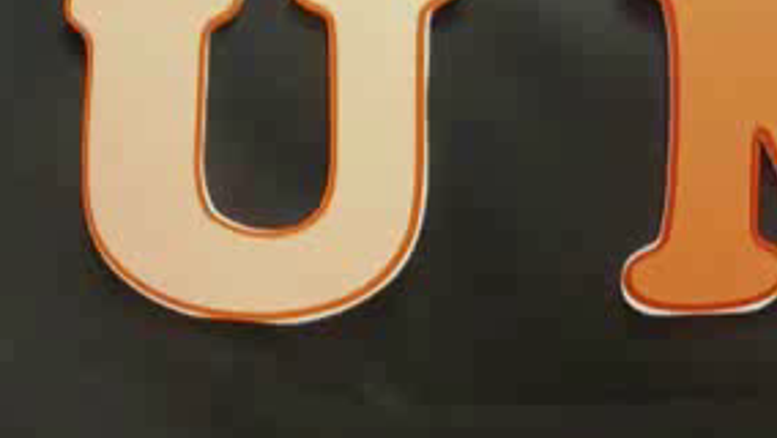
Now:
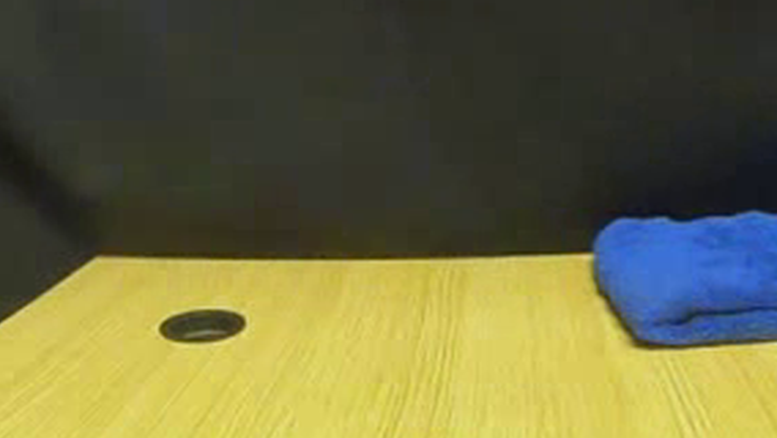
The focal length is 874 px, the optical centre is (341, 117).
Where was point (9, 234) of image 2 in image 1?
out of view
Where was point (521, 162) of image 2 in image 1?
out of view
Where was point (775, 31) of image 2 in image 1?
out of view
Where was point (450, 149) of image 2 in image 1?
out of view
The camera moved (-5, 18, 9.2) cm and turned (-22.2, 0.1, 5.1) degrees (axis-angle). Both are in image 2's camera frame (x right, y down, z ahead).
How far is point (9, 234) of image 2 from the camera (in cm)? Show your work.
Same point in image 1: out of view, so can't triangulate
Depth by eye: about 68.9 cm
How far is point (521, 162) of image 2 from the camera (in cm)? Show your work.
Same point in image 1: out of view, so can't triangulate
Depth by eye: about 63.5 cm
